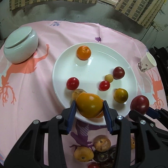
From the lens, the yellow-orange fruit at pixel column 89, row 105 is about 10.5 cm away.
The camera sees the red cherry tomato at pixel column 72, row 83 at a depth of 18.2 cm.
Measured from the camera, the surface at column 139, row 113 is 9.8 cm away.
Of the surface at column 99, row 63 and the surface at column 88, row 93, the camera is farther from the surface at column 99, row 63.
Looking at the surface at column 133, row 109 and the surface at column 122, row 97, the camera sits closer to the surface at column 133, row 109.
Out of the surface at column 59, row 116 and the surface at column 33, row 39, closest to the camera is the surface at column 59, row 116.
